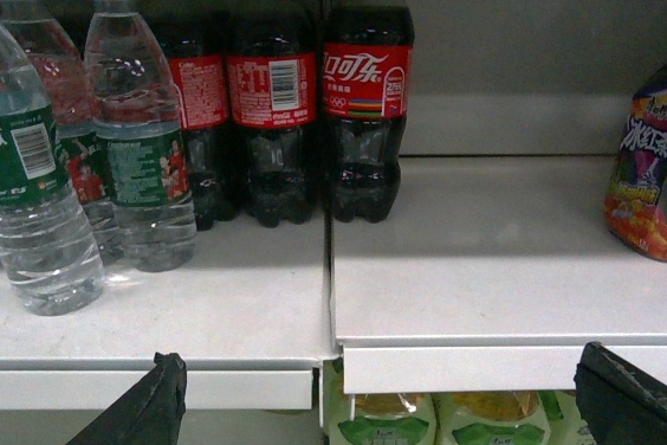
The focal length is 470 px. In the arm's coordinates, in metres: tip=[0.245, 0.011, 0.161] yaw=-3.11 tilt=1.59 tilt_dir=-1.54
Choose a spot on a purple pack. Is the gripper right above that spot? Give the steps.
Purple pack: at (662, 165)
Where the gripper would land: below the image
Gap right in the image ≈ 0.247 m
Gap up in the image ≈ 0.286 m
Image right, in the arm's axes = (cos(yaw), sin(yaw)) = (cos(-3.11), sin(-3.11)) = (-1.000, -0.032)
Image up, in the arm's axes = (-sin(yaw), cos(yaw)) = (0.032, -1.000)
Move = gap right * image right + gap up * image up = 0.247 * (-1.000, -0.032) + 0.286 * (0.032, -1.000) = (-0.238, -0.294) m
Goal = tip + move = (0.245, 0.011) + (-0.238, -0.294) = (0.007, -0.283) m
Length of the move = sqrt((-0.238)^2 + (-0.294)^2) = 0.378 m
Lined up (within 0.02 m)? 0.378 >= 0.02, so no
